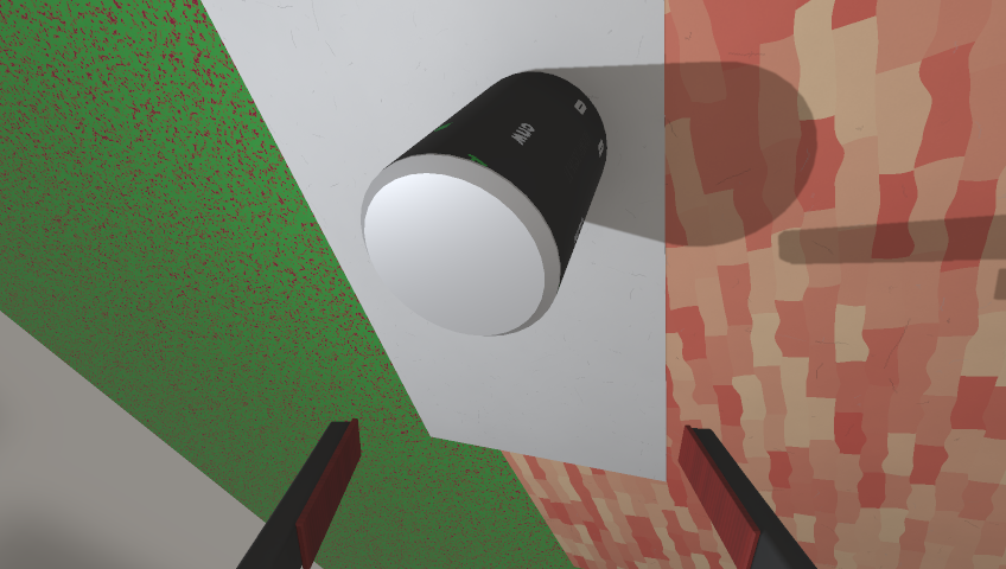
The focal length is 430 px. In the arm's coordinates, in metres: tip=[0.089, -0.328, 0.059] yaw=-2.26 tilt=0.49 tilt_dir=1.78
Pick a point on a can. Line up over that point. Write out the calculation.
Can: at (489, 206)
Spot straight below the gripper: (601, 202)
Error right in the picture ≈ -0.025 m
Error up in the picture ≈ 0.051 m
Picture right, in the arm's axes = (cos(yaw), sin(yaw)) = (cos(-2.26), sin(-2.26)) = (-0.636, -0.772)
Picture up, in the arm's axes = (-sin(yaw), cos(yaw)) = (0.772, -0.636)
Move = error right × picture right + error up × picture up = -0.025 × (-0.636, -0.772) + 0.051 × (0.772, -0.636) = (0.055, -0.013) m
Goal = tip + move = (0.089, -0.328) + (0.055, -0.013) = (0.144, -0.341) m
Distance to move = √(0.055² + (-0.013)²) = 0.057 m
Lined up before moving (within 0.02 m)? 0.057 ≥ 0.02, so no
